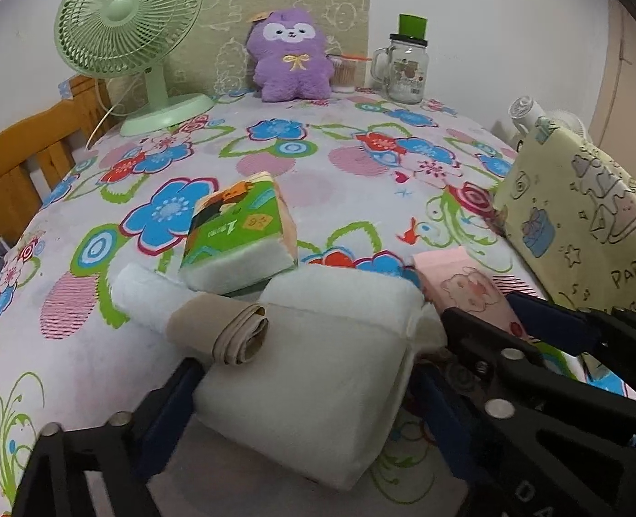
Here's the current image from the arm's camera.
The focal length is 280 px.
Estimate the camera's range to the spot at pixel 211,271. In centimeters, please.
Close to 12.0cm.
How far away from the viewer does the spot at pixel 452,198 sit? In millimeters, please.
Maybe 223mm.
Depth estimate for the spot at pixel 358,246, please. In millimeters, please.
I'd say 173mm.
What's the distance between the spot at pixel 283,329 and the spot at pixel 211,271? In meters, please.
roughly 0.045m
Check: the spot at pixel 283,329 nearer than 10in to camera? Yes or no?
yes
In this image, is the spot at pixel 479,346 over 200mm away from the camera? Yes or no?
no
